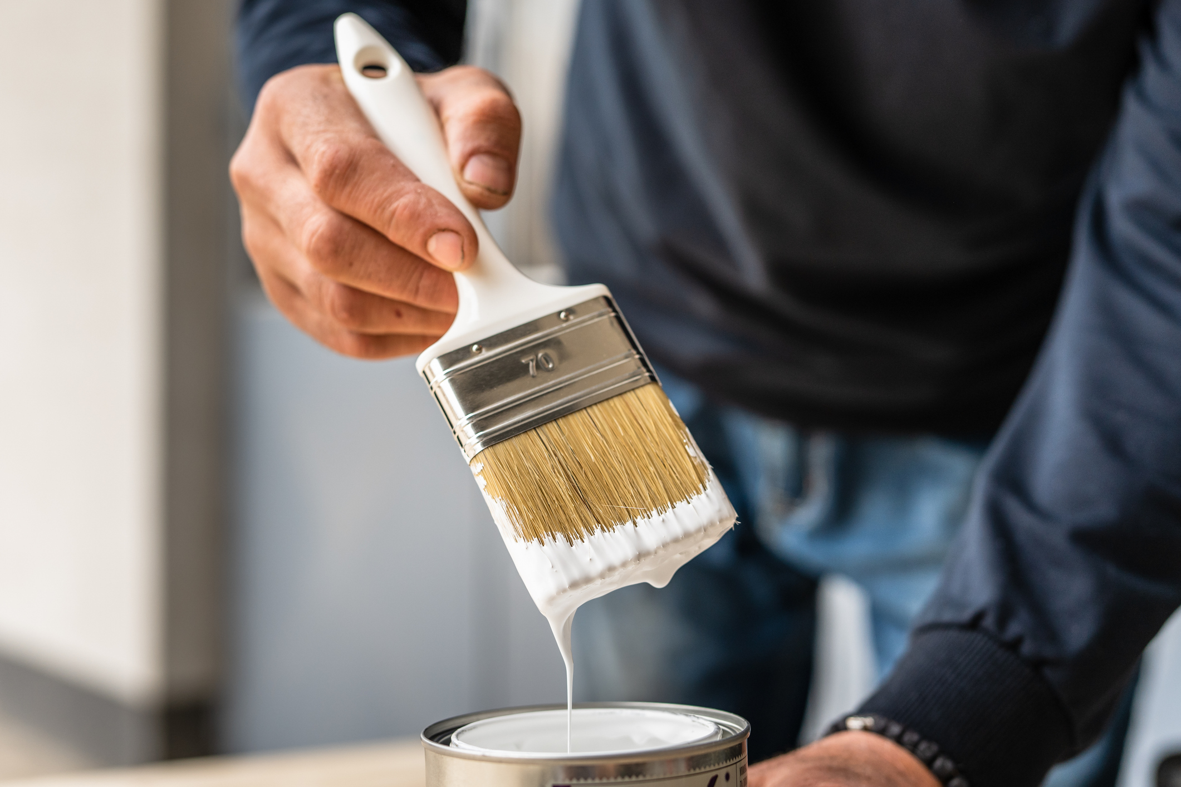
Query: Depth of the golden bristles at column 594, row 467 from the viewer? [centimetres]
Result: That's 54.7 centimetres.
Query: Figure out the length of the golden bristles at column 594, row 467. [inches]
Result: I make the golden bristles at column 594, row 467 about 2.8 inches.
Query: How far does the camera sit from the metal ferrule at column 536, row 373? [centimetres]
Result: Maybe 54.4 centimetres.
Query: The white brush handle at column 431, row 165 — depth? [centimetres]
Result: Roughly 59.6 centimetres from the viewpoint.
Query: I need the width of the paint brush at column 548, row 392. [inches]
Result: About 2.7 inches, judging by the image.
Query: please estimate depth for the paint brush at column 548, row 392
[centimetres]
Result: The depth is 54.6 centimetres.
